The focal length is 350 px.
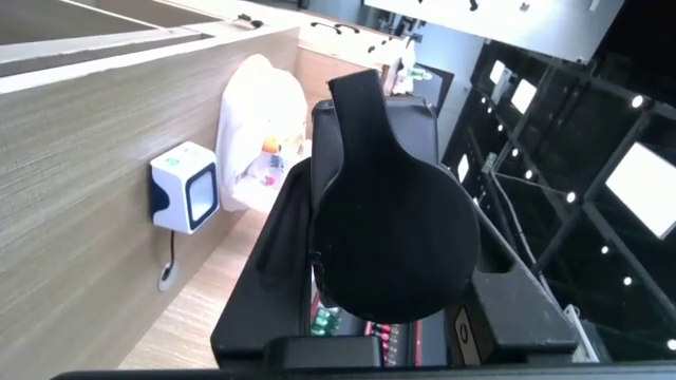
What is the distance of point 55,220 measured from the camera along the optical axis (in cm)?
35.2

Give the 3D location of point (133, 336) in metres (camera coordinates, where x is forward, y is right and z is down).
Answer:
(0.580, -0.348, 0.251)

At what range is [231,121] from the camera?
0.63 metres

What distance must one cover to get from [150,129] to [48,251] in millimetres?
186

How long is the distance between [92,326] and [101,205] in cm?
18.4

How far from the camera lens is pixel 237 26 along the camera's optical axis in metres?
0.79

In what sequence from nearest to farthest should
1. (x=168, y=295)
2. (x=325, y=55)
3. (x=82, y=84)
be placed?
(x=82, y=84) < (x=168, y=295) < (x=325, y=55)

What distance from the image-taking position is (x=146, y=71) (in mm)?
412

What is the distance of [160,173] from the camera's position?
0.48 metres

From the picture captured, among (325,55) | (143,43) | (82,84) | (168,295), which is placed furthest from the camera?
(325,55)

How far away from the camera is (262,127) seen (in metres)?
0.68

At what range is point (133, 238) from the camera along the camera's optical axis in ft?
1.63

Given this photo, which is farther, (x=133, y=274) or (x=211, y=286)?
(x=211, y=286)

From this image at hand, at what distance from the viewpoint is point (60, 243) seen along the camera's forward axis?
37.0 centimetres

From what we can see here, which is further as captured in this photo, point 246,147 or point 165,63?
point 246,147

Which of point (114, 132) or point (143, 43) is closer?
point (114, 132)

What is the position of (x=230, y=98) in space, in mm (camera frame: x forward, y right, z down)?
(624, -194, -165)

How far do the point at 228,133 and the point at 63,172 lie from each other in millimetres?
316

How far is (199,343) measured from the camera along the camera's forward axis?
0.62 metres

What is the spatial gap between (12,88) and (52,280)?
0.21 metres

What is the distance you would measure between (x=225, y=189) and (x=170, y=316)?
0.864 ft

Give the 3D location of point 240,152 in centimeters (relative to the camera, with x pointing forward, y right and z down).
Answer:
(63.3, -17.9, -6.8)

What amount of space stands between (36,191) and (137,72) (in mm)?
167
